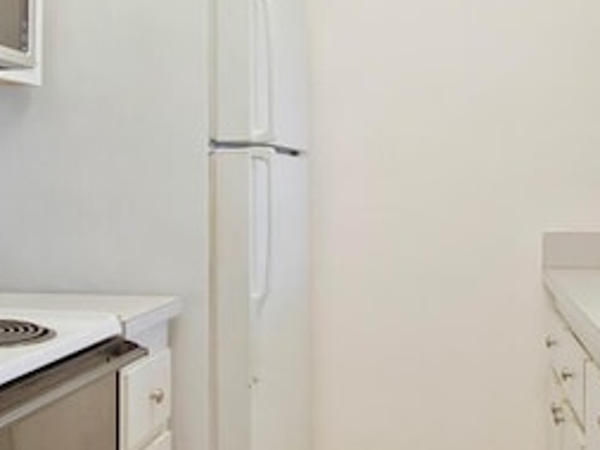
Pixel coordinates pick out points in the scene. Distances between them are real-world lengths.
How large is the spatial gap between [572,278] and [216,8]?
3.88 feet

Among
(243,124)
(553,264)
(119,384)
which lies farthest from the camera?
(553,264)

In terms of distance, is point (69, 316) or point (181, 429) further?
point (181, 429)

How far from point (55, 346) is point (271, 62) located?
1.02 m

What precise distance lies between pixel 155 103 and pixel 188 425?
0.74 metres

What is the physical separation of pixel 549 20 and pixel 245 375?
147 centimetres

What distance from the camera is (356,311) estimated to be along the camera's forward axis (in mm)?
2818

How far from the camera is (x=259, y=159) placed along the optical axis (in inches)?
82.3

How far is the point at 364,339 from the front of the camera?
9.25 ft

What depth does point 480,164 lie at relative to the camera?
2.75m

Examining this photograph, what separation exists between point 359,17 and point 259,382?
126 centimetres

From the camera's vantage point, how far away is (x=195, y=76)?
78.3 inches

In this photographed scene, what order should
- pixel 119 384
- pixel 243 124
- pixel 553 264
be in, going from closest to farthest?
pixel 119 384 → pixel 243 124 → pixel 553 264

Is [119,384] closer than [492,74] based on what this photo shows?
Yes

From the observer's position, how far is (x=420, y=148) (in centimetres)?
278

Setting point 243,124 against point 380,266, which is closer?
point 243,124

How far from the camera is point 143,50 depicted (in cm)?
201

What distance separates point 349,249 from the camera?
2814mm

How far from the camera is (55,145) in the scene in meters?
2.06

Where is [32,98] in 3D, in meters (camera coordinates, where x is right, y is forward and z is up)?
(-0.63, 2.06, 0.30)

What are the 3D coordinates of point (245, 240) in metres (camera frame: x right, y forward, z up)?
(-0.13, 2.00, -0.03)

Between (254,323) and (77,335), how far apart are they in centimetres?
59

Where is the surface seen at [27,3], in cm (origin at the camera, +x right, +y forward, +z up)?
(-54, 174, 44)
